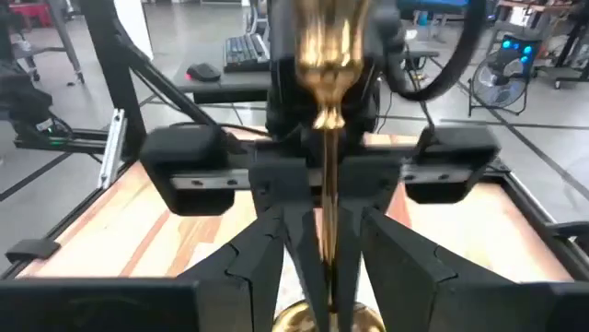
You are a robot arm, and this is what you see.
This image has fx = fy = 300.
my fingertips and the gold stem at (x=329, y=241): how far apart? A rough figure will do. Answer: 1 in
